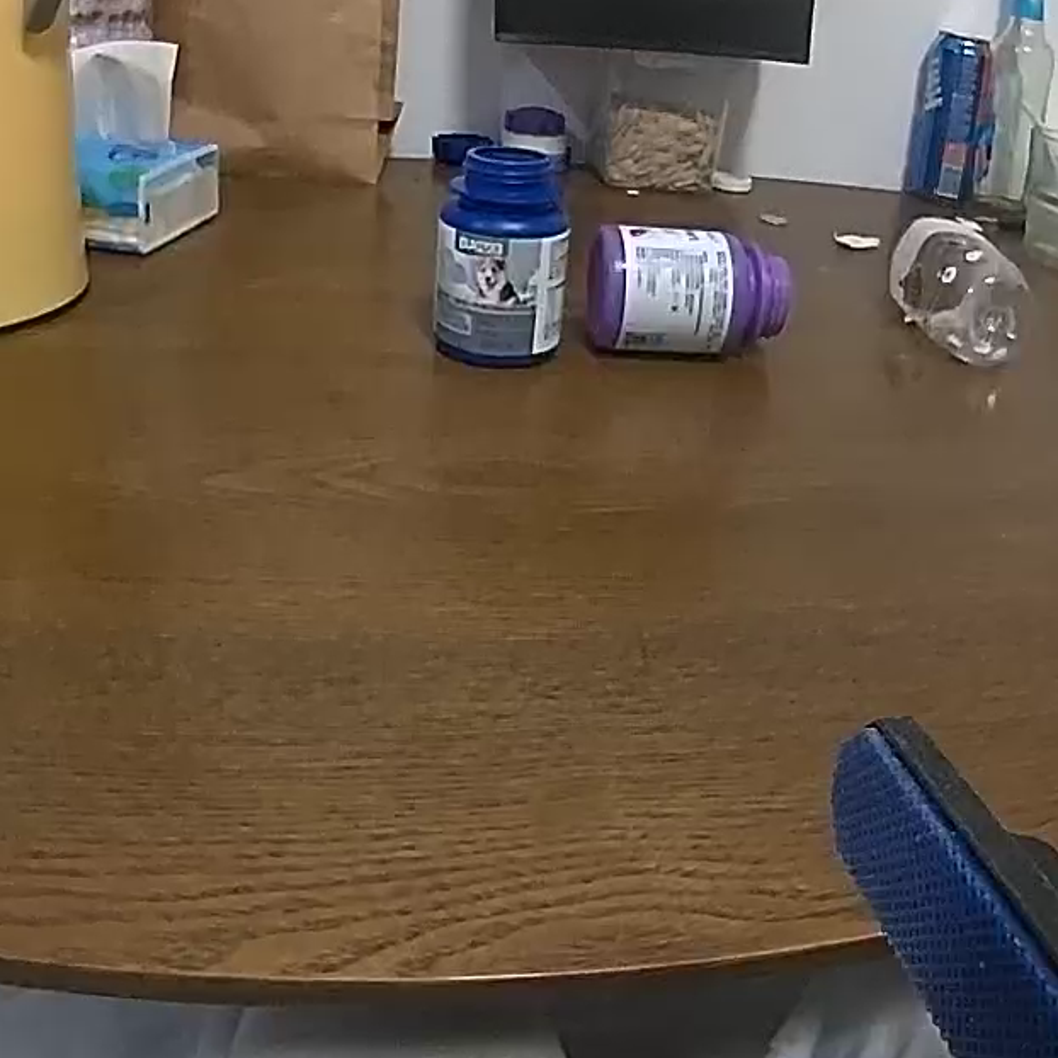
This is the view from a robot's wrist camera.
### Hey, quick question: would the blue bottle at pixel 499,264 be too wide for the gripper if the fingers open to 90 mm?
no

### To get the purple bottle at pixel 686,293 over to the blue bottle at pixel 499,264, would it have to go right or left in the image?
left

